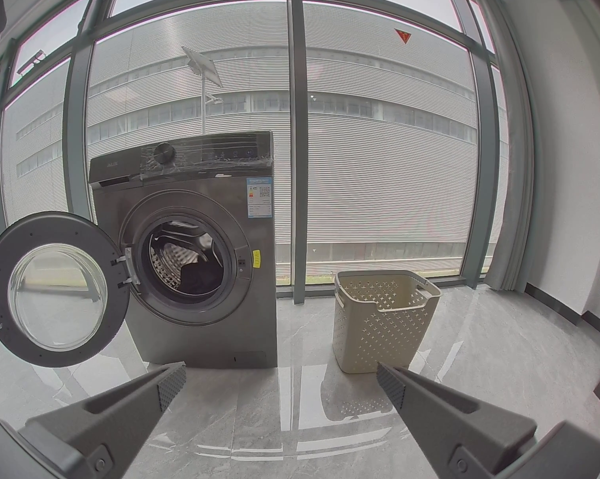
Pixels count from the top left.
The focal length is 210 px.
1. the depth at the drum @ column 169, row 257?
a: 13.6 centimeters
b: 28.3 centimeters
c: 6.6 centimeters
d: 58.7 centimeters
d
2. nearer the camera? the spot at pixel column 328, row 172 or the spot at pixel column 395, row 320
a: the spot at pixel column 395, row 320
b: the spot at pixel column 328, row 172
a
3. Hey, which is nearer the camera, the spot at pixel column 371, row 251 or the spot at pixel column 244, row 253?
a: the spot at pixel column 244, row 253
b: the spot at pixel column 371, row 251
a
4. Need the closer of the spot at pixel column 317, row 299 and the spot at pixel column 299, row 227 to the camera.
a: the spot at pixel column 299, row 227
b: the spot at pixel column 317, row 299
a
